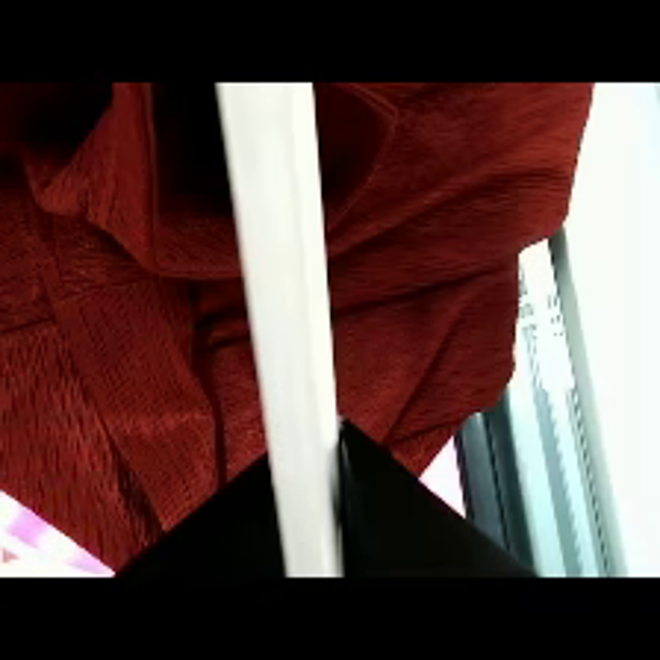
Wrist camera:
Prompt: Which sits closer to the camera, the spot at pixel (508, 172) or the spot at pixel (581, 437), in this frame?
Response: The spot at pixel (508, 172) is in front.

Prompt: From the camera, how far is the spot at pixel (207, 355), in centimeters? Round it.
Response: 32 cm.

Prompt: Depth estimate for the spot at pixel (39, 399), please. [centimeters] Round it.
Response: Roughly 30 cm from the viewpoint.

Prompt: How far from the camera would you say the spot at pixel (487, 399) is, in centimeters? Round it.
Response: 32 cm.

Prompt: Camera-to-spot at pixel (502, 201) range, in centimeters? Round it.
Response: The depth is 30 cm.

Prompt: how far away is the spot at pixel (357, 240) from the camera in this shot
[centimeters] Round it.
Response: The camera is 30 cm from the spot at pixel (357, 240).

Prompt: Can you measure the spot at pixel (508, 172) to the spot at pixel (487, 399), in centimeters? Round it.
Response: Straight line: 10 cm.

